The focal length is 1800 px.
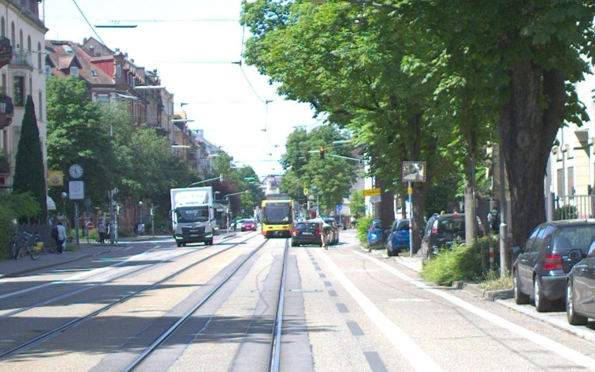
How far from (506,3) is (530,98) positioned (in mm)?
2576

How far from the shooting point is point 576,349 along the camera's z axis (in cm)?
2026

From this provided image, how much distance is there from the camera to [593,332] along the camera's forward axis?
23577 mm

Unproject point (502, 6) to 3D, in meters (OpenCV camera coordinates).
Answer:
(3.78, -3.29, 33.28)

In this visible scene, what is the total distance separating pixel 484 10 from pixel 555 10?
4.56ft

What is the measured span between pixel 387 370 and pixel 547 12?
717 inches

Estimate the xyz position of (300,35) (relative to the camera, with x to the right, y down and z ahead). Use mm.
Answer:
(108, -5688, 68678)

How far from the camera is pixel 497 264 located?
41545mm

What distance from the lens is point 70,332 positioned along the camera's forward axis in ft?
79.1

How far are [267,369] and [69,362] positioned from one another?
94.6 inches

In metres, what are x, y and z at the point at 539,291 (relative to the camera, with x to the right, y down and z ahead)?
(4.16, 1.80, 30.96)

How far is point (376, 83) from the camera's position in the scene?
224ft

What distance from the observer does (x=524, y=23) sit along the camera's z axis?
112 ft

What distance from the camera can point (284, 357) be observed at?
1932 centimetres

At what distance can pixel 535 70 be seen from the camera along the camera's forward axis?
3495 centimetres

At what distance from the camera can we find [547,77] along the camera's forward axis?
35002 millimetres
